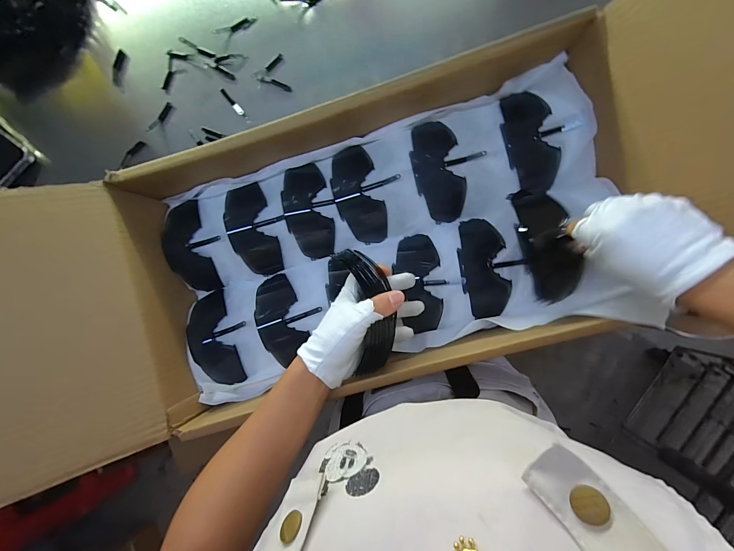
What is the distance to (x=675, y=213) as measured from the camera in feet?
0.872

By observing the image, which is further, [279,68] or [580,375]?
[580,375]

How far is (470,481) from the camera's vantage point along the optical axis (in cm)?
17.7

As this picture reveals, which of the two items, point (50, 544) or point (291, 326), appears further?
point (50, 544)

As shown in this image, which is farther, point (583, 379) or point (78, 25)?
point (583, 379)

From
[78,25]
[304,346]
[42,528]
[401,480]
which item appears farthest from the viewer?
[42,528]

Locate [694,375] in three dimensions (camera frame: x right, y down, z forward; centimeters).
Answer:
(110.1, 33.7, 105.8)

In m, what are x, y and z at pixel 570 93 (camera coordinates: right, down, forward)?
(0.246, -0.220, 0.382)

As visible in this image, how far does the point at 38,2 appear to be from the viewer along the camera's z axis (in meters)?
0.448

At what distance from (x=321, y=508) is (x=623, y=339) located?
1460mm

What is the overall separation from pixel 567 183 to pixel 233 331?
18.71 inches

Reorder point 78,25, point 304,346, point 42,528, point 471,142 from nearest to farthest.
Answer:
point 304,346 → point 471,142 → point 78,25 → point 42,528

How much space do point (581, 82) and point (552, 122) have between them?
1.86 inches

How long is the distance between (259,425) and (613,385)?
1421 millimetres

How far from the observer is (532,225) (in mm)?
355

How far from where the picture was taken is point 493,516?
0.155 metres

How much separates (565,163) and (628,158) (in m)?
0.072

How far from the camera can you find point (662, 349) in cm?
115.7

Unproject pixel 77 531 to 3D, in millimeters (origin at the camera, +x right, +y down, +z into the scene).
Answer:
(-971, 860, 1057)

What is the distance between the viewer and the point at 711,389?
1.010m

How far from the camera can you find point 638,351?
119.7 centimetres

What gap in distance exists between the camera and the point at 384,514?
0.169 meters

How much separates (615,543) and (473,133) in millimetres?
405
